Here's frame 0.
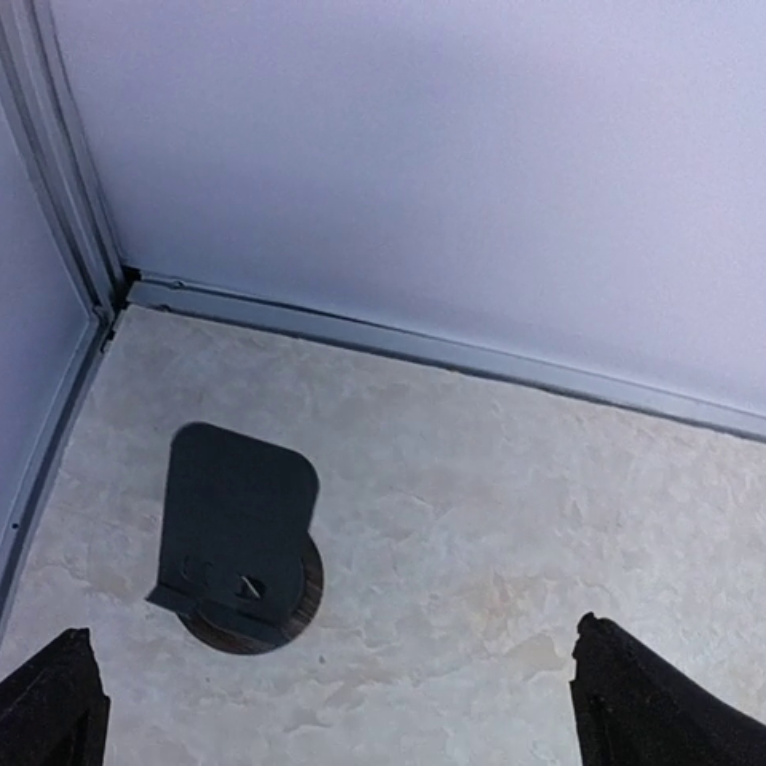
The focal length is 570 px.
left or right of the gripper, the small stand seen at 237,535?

left

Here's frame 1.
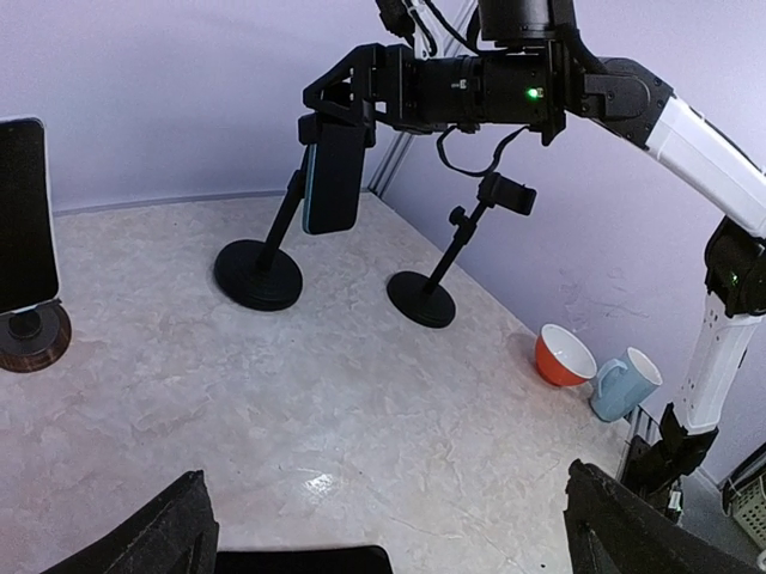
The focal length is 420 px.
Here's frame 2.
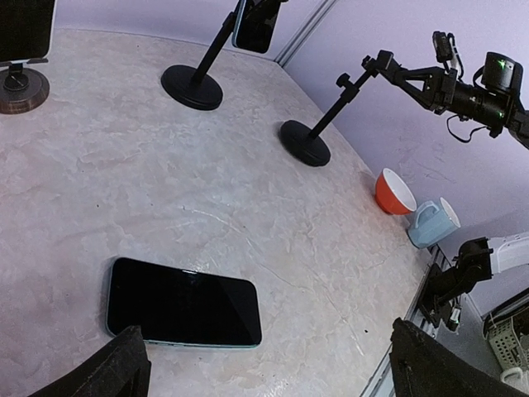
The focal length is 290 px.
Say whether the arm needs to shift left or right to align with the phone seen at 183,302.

left

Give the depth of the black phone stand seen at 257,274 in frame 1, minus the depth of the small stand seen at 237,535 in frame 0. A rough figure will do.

252 mm

